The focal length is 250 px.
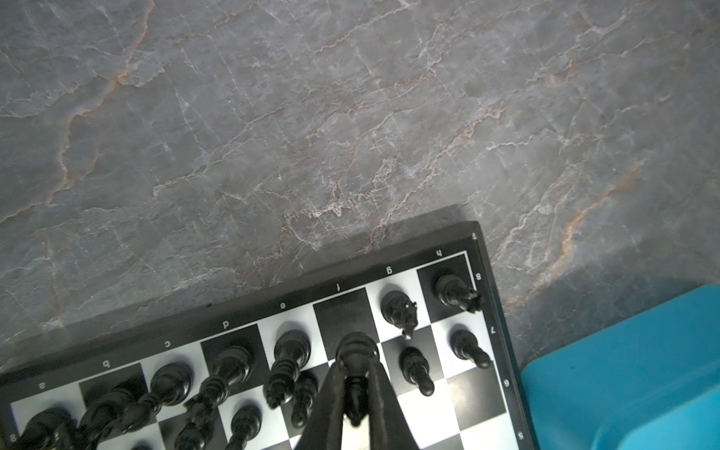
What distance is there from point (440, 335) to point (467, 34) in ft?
0.613

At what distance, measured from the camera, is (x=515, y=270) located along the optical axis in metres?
0.173

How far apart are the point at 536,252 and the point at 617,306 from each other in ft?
0.236

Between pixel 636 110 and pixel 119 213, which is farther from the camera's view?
pixel 636 110

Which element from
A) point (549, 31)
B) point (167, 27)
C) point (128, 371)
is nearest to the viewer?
point (128, 371)

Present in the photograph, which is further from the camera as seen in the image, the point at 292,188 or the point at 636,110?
the point at 636,110

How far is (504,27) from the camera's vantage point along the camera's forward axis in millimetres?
175

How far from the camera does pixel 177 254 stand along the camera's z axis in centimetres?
15.3

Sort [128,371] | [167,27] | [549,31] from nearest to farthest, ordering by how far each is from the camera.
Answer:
[128,371], [167,27], [549,31]

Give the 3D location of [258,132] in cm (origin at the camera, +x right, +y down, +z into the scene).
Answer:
(-6.2, -5.7, 15.9)

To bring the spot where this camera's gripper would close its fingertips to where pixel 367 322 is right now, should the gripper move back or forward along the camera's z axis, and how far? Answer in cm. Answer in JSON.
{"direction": "forward", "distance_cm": 5.2}

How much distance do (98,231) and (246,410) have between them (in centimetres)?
13.0

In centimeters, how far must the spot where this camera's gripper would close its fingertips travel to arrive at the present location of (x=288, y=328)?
6.1

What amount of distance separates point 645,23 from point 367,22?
206 millimetres

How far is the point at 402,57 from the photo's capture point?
16.8 centimetres

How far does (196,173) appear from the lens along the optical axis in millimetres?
155

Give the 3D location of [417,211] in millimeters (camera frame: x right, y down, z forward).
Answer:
(40, -11, 167)

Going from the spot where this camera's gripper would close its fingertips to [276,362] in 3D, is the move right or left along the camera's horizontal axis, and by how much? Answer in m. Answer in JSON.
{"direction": "left", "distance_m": 0.037}

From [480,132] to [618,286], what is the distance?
14.3 cm

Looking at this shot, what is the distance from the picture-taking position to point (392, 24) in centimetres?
16.8

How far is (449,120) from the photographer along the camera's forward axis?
170mm

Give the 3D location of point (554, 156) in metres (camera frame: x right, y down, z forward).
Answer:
(0.138, -0.047, 0.177)

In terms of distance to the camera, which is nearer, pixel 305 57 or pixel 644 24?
pixel 305 57

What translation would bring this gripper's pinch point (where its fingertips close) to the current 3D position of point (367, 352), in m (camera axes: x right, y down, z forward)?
(0.005, -0.003, 0.010)

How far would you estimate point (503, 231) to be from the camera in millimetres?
172

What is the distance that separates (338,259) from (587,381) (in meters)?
0.157

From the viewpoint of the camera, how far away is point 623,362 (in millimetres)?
147
